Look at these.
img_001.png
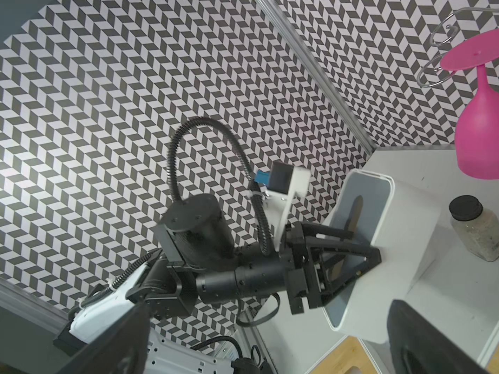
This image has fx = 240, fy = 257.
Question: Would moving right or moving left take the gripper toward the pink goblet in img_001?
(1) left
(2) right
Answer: (2)

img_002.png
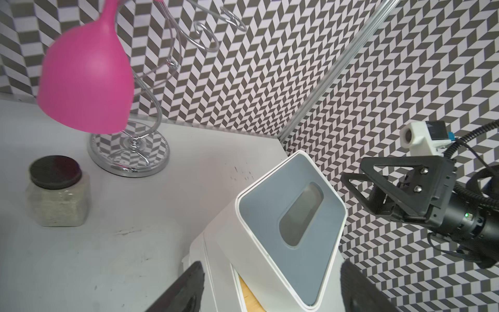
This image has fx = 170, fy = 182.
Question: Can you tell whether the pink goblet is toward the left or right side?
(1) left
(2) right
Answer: (1)

